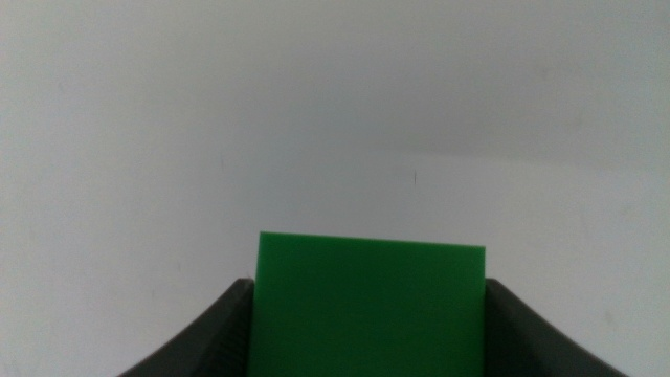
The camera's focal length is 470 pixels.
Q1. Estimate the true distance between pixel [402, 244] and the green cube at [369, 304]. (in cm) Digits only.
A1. 1.5

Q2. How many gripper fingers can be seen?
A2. Two gripper fingers can be seen.

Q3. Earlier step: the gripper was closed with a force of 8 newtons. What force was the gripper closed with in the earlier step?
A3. It was closed with a force of 8 newtons.

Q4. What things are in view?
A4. A green block, dark gripper fingers and a plain pale grey surface are in view.

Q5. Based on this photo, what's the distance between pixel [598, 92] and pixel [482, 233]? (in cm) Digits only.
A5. 11.6

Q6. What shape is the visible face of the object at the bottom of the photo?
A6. It looks like a rectangle with straight edges, cut off by the bottom of the photo.

